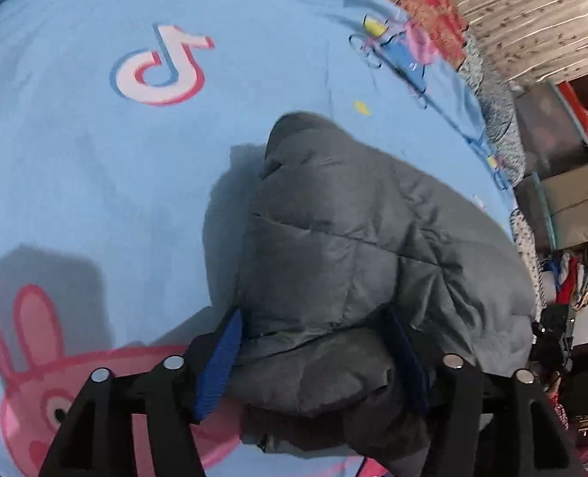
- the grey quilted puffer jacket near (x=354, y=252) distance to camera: 10.4 centimeters
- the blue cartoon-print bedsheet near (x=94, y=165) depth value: 11.3 centimeters
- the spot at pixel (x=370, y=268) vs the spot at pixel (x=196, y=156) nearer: the spot at pixel (x=370, y=268)
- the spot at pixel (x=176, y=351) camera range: 11.4 centimeters
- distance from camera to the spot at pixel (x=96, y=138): 11.6 centimeters
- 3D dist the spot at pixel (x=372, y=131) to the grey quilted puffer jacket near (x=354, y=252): 22.4 centimeters
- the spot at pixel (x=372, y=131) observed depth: 27.7 centimeters
